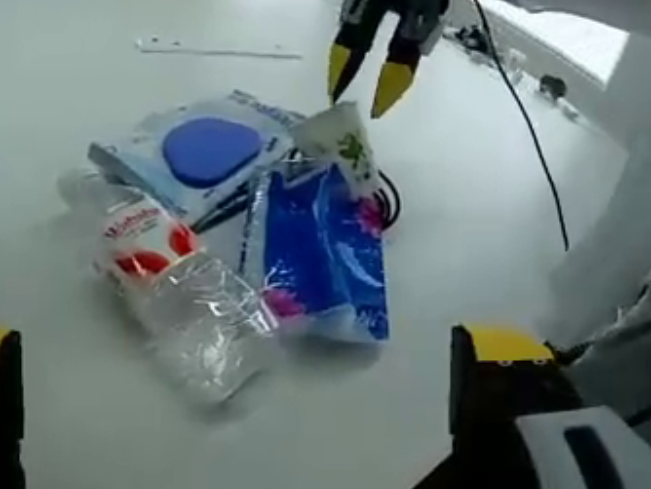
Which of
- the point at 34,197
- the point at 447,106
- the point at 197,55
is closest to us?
the point at 34,197

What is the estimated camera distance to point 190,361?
209 mm

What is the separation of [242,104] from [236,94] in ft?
0.078

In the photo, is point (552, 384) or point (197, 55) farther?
point (197, 55)

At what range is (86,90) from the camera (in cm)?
36.3

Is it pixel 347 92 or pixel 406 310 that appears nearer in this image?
pixel 406 310

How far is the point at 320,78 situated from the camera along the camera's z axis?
61.0 centimetres

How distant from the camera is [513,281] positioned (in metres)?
0.414

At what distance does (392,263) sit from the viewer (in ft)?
1.182

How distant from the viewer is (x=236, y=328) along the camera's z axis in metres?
0.211

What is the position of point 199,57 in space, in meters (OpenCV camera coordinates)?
(-0.174, -0.263, 0.517)

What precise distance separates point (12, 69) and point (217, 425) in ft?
1.426

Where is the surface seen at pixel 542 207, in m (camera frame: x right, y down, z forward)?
(0.347, -0.039, 0.587)

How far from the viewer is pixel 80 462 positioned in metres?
0.158

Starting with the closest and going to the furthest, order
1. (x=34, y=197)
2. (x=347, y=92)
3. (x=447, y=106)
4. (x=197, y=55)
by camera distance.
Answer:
(x=34, y=197), (x=197, y=55), (x=347, y=92), (x=447, y=106)

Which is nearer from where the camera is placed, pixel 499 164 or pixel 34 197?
pixel 34 197

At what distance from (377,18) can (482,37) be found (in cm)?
156.9

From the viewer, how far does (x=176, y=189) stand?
0.303 metres

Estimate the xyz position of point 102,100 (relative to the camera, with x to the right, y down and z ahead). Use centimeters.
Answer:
(-22.9, -14.4, 36.0)

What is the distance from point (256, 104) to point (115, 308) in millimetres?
280

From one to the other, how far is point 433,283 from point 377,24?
230 mm

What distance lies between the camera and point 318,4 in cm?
108.0

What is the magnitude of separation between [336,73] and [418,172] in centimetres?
21.5
